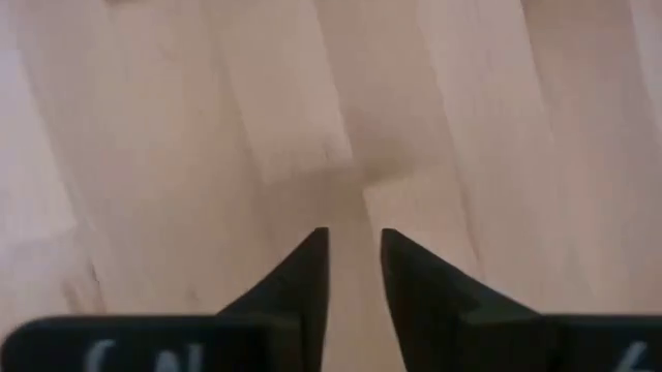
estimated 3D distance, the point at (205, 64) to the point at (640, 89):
8.1 inches.
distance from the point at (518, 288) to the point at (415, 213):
2.5 inches.
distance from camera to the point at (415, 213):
6.5 inches.
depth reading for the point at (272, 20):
6.2 inches.
